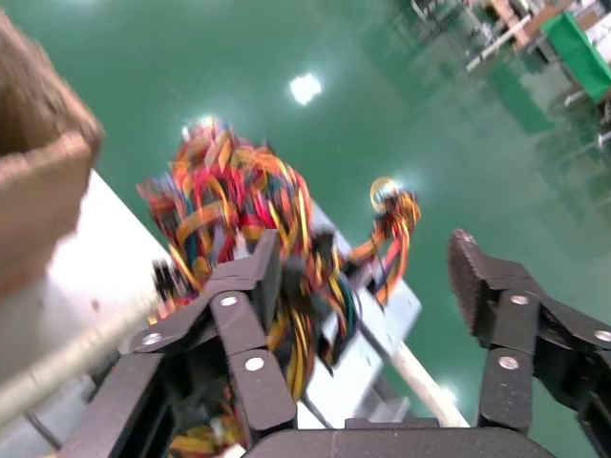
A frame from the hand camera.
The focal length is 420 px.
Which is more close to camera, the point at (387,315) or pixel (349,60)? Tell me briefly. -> The point at (387,315), I think.
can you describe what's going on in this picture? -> a dark two-fingered gripper is open over a tangle of multicoloured wires bundled on a light-coloured surface. a brown cardboard box sits at the left edge, and a shiny green floor fills the background. there's some blurry clutter in the top right corner.
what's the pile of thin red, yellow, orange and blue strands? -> it's a tangled bundle of coloured wires.
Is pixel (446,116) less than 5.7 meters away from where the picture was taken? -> yes
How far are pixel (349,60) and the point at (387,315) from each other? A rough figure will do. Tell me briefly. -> Estimated: 2.5 meters.
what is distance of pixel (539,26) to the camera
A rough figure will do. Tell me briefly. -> 4.1 meters, roughly.
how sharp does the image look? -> rather blurry, with bright glare spots
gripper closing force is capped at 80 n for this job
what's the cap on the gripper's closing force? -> 80 n
